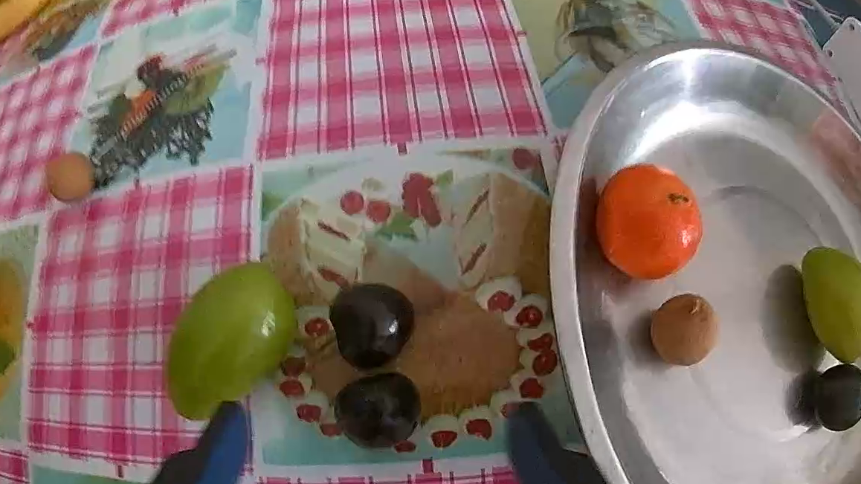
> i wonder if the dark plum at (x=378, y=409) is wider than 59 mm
No.
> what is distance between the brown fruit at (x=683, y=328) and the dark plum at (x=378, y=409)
104 mm.
